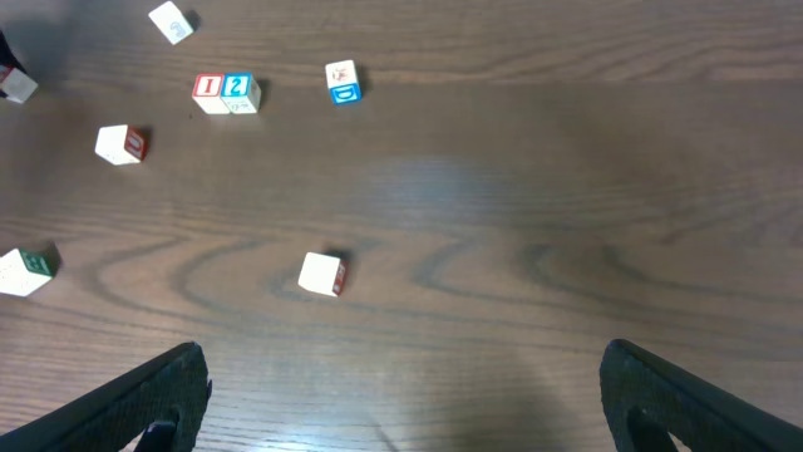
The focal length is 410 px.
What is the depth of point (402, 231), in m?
0.390
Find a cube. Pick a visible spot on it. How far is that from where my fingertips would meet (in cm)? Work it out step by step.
Where the fingertips would meet: pixel (397, 374), depth ≈ 9.5 cm
Cube: pixel (321, 278), depth ≈ 35.2 cm
Ahead = object depth - fingertip depth = 35.2 - 9.5 = 25.7 cm
Right of the fingertips ≈ -6.5 cm
Down from the fingertips ≈ 1.2 cm
Total distance = √(ahead² + right² + down²) = √(25.7² + (-6.5)² + 1.2²) = 26.5 cm
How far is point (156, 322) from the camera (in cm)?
38.1
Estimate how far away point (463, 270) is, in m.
0.373
